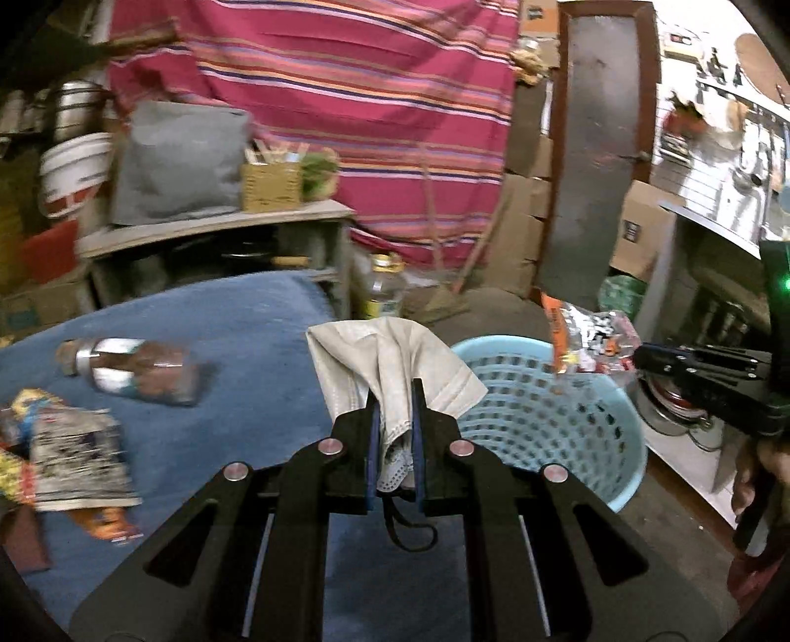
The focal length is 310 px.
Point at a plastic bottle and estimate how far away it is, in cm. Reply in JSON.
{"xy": [385, 284], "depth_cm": 114.7}
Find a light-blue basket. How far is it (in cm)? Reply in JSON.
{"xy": [577, 422], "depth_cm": 32.7}
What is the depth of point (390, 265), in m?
1.109
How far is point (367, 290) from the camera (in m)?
1.152
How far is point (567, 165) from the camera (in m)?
1.241
